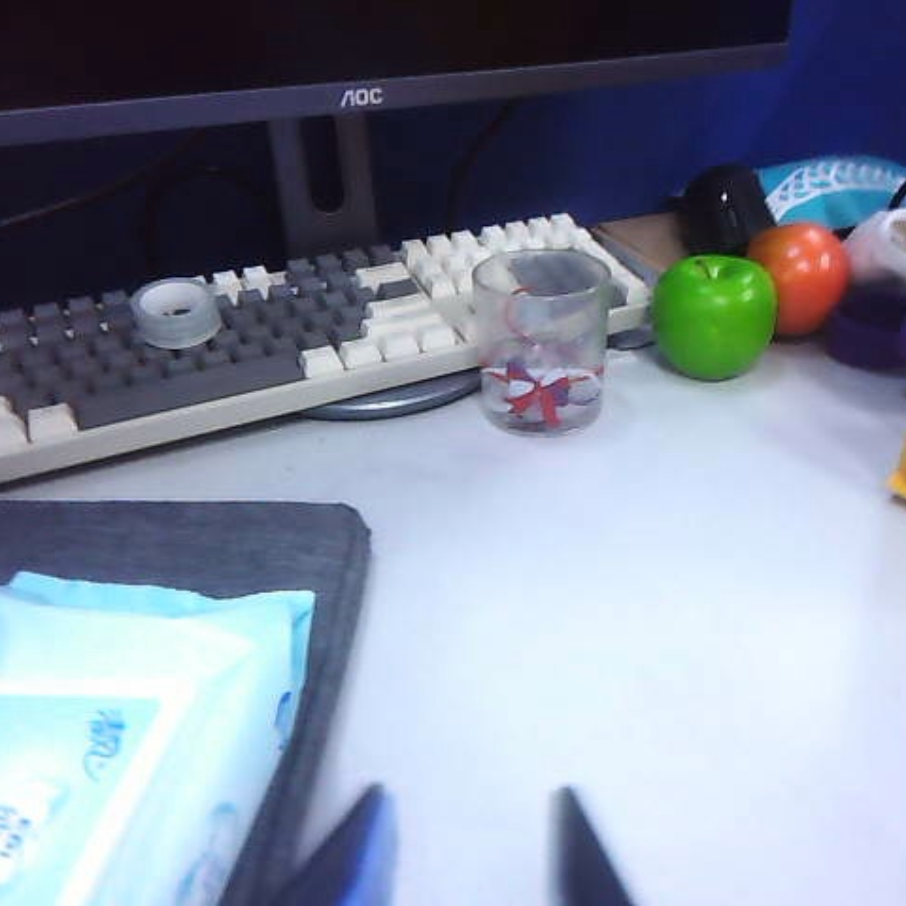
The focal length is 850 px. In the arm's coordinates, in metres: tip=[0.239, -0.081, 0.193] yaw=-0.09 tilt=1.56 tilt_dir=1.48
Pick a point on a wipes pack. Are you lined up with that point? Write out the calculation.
Wipes pack: at (87, 738)
Where the gripper would land, going straight down: below the picture
Error right in the picture ≈ -0.129 m
Error up in the picture ≈ 0.106 m
Picture right, in the arm's axes = (cos(yaw), sin(yaw)) = (cos(-0.09), sin(-0.09)) = (0.996, -0.090)
Picture up, in the arm's axes = (-sin(yaw), cos(yaw)) = (0.090, 0.996)
Move = error right · picture right + error up · picture up = -0.129 · (0.996, -0.090) + 0.106 · (0.090, 0.996) = (-0.119, 0.117) m
New position = tip + move = (0.239, -0.081) + (-0.119, 0.117) = (0.120, 0.036) m
Distance to move = √((-0.119)² + 0.117²) = 0.167 m
Lined up (within 0.02 m)? 0.167 ≥ 0.02, so no
